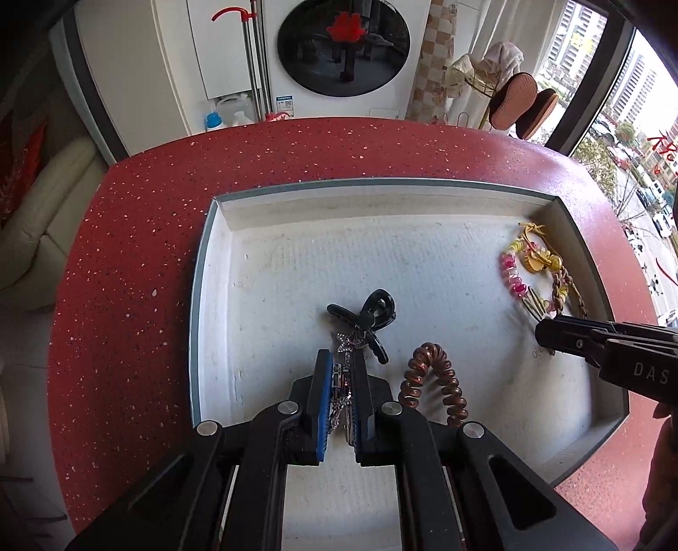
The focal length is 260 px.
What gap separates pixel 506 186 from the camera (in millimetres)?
164

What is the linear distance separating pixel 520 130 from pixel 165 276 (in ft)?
3.293

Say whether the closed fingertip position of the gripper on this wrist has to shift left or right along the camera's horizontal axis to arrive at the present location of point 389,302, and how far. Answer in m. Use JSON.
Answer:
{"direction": "right", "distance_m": 0.026}

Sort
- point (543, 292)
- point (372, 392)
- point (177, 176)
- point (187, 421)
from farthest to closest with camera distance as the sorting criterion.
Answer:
point (177, 176)
point (543, 292)
point (187, 421)
point (372, 392)

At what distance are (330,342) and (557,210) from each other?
0.231m

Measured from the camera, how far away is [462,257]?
16.9cm

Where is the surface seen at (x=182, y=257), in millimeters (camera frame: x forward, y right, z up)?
(164, -116, 24)

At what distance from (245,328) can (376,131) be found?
0.229m

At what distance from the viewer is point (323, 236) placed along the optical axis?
0.559ft

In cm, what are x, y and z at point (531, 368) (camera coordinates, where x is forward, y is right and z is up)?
(13.7, 12.8, -5.3)

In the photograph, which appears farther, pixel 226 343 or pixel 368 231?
pixel 368 231

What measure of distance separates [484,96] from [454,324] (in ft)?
2.952

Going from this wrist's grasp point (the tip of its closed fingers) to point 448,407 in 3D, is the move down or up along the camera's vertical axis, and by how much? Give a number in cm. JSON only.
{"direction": "down", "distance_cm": 3.1}

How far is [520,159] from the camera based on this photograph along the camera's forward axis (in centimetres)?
24.3

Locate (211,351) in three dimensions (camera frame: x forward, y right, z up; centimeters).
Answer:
(12.2, -6.8, -3.2)

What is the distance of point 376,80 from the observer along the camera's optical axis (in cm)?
78.9

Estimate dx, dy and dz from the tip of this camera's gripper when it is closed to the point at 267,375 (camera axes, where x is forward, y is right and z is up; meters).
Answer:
(0.003, -0.040, -0.012)

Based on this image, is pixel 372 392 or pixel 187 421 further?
pixel 187 421

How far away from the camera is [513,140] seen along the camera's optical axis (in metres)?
0.262

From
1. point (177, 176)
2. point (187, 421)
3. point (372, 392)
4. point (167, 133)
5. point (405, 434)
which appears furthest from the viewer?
point (167, 133)

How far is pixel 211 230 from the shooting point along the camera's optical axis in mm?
137

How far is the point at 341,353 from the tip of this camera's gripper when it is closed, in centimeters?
0.7

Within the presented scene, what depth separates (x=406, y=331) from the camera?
0.146 meters

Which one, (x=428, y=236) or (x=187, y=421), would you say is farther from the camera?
(x=428, y=236)

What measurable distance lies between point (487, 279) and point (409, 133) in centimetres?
18.0

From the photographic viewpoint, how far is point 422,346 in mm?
124

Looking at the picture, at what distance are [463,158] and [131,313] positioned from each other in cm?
32.9
